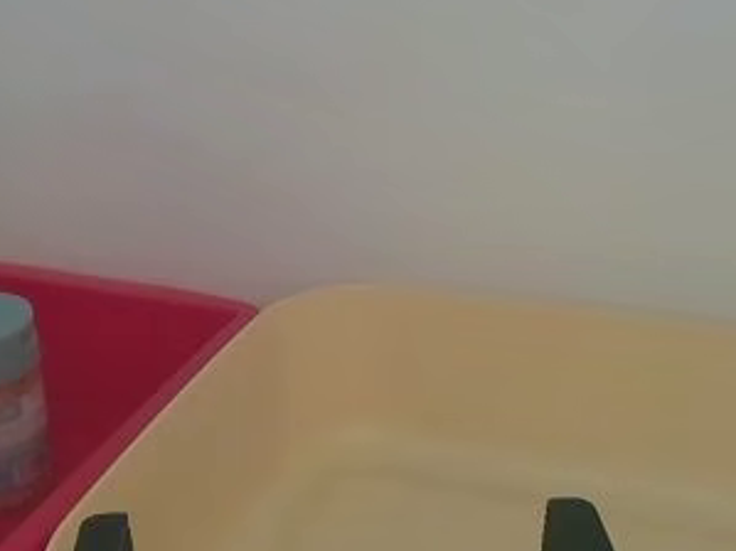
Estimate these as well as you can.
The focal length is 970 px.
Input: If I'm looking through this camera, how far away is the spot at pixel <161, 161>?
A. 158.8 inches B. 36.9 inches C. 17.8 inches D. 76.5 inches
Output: C. 17.8 inches
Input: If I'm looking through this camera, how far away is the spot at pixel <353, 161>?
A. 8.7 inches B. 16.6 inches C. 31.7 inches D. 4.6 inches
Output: B. 16.6 inches
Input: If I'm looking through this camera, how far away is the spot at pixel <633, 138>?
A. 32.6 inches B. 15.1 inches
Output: B. 15.1 inches
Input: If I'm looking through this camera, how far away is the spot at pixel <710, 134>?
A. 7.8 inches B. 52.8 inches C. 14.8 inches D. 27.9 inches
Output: C. 14.8 inches
